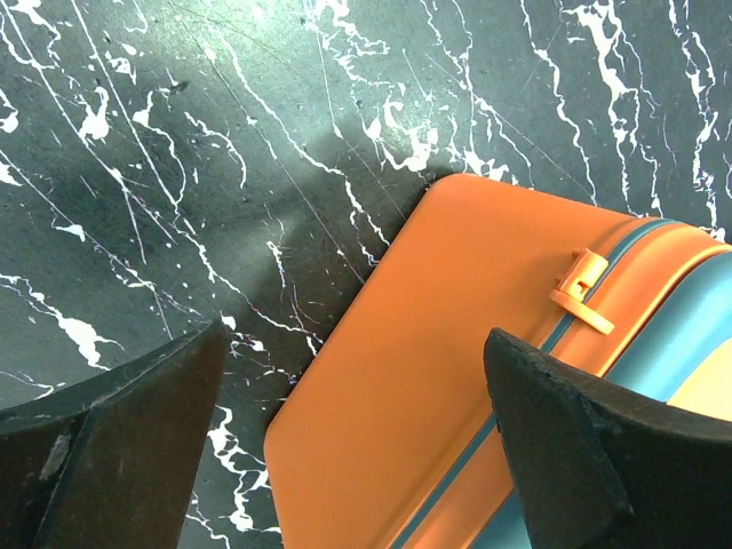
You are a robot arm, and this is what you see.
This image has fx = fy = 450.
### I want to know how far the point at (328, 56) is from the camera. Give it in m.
About 0.206 meters

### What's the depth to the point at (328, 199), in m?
About 0.232 meters

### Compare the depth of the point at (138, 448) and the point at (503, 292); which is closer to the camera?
The point at (138, 448)

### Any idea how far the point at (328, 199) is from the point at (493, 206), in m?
About 0.082 meters

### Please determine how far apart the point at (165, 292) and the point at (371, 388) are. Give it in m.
About 0.111 meters

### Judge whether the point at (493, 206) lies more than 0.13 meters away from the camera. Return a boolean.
True

